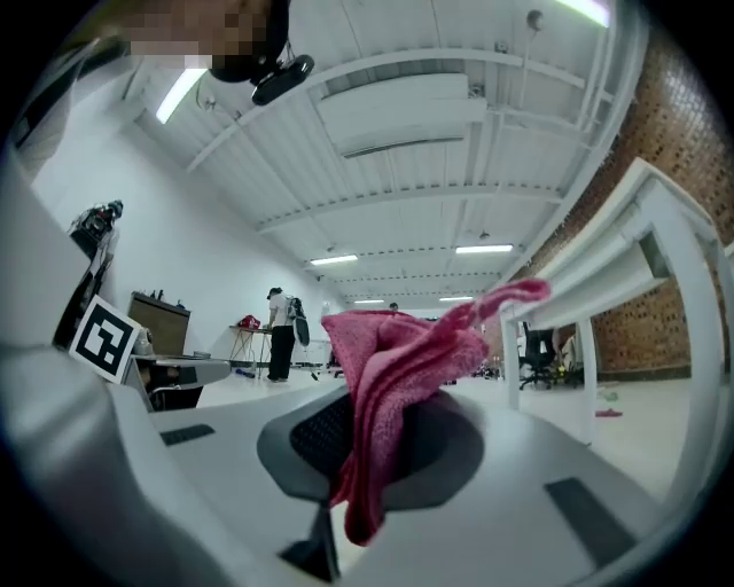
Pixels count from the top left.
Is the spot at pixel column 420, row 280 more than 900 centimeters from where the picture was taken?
Nope
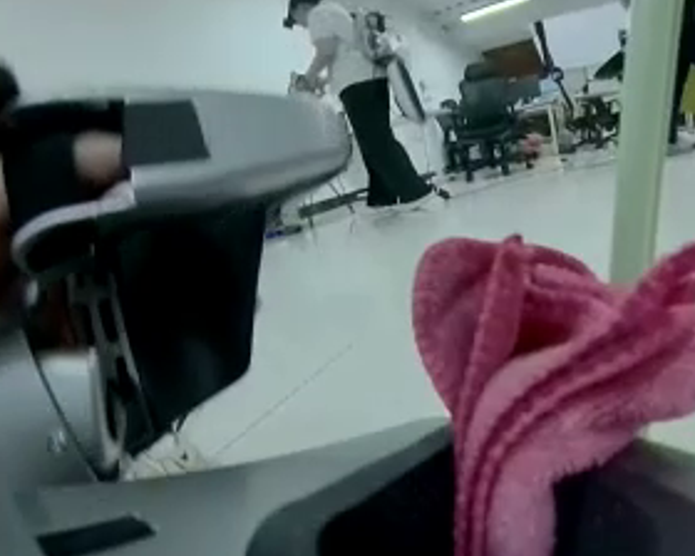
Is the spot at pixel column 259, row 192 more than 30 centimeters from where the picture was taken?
Nope
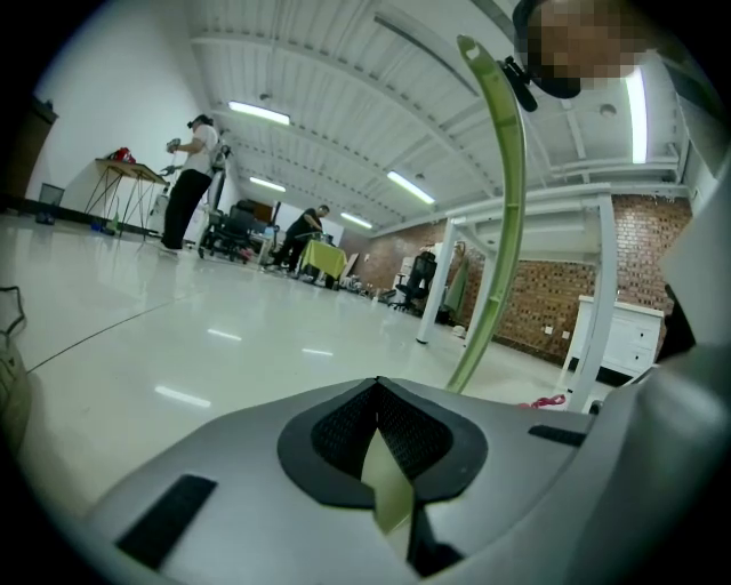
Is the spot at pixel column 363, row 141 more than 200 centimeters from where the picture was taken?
Yep
